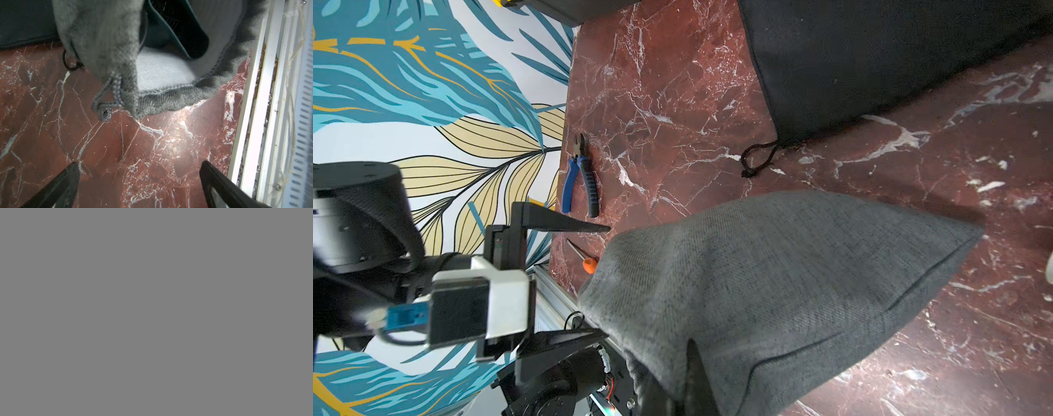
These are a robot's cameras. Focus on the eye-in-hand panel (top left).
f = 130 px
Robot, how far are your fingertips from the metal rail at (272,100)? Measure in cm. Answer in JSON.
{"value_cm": 28.7}

